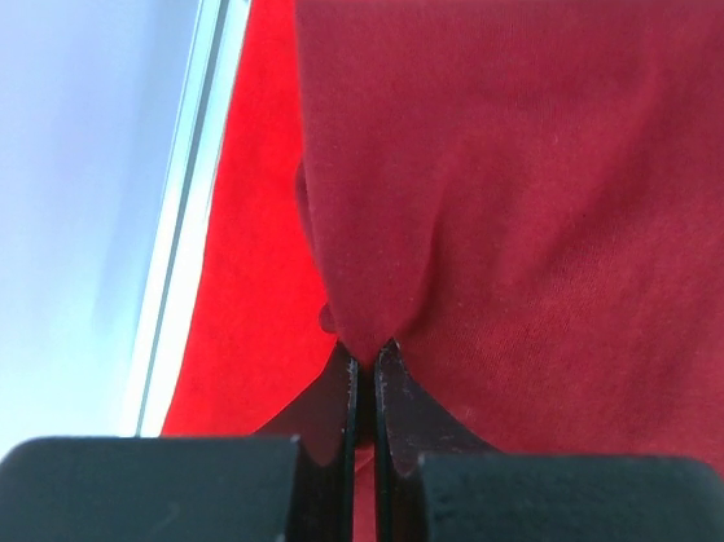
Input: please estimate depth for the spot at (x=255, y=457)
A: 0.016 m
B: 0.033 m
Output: B
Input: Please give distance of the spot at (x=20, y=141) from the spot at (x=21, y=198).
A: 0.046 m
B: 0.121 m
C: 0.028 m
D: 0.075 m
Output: C
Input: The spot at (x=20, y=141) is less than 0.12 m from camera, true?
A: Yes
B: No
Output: B
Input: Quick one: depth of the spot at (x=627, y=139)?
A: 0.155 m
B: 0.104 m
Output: A
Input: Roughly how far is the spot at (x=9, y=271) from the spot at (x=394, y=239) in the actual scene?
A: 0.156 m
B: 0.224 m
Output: B
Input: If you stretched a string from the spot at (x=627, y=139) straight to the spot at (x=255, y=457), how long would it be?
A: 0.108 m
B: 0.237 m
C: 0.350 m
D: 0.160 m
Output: D
